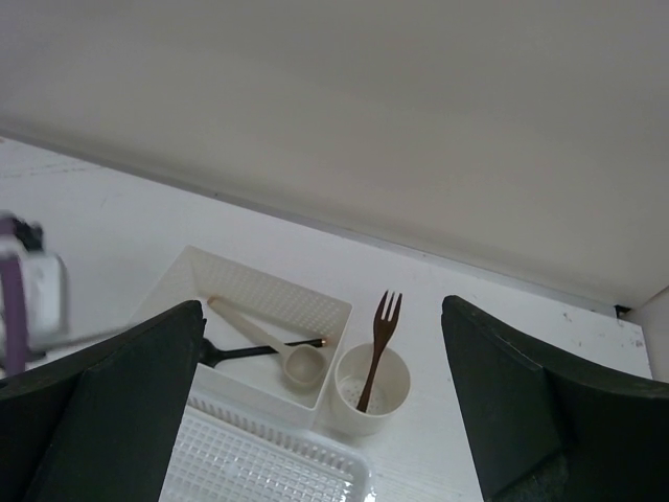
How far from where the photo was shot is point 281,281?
1.469 ft

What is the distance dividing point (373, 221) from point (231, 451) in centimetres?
36.6

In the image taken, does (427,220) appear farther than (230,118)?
Yes

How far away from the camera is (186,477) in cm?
40.2

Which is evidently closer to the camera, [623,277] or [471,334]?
[471,334]

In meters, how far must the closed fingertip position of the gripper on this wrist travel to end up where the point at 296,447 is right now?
0.331

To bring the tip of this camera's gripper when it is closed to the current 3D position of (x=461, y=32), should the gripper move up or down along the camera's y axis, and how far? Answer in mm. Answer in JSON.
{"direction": "up", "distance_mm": 231}

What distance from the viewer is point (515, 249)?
592 millimetres

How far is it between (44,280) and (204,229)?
42.0 centimetres

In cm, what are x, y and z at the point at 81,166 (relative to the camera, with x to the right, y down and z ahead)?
(-40.5, -13.8, 64.8)

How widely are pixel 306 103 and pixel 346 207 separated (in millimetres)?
174

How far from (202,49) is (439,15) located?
0.894ft

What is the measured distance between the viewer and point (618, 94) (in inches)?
15.60

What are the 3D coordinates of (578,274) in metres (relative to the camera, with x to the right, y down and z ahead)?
(0.352, 0.030, 0.596)

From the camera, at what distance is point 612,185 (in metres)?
0.472

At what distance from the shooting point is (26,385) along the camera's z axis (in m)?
0.075

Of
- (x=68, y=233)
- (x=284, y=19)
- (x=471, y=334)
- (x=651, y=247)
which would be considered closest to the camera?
(x=471, y=334)

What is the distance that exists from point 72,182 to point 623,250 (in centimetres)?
79.4

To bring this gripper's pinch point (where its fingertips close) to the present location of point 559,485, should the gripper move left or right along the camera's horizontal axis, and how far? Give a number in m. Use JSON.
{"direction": "right", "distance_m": 0.045}

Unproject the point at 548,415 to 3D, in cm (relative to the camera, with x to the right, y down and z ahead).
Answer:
(3.8, 2.9, 7.4)

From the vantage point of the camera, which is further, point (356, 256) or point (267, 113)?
point (356, 256)

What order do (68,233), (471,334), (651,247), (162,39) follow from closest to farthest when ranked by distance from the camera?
1. (471,334)
2. (162,39)
3. (651,247)
4. (68,233)

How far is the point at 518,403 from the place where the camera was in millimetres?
86

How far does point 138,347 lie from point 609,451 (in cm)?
9.7

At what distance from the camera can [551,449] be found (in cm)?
7.4

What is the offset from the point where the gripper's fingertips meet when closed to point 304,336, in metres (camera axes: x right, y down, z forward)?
(-0.034, 0.082, 0.361)

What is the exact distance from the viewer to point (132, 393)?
9.7cm
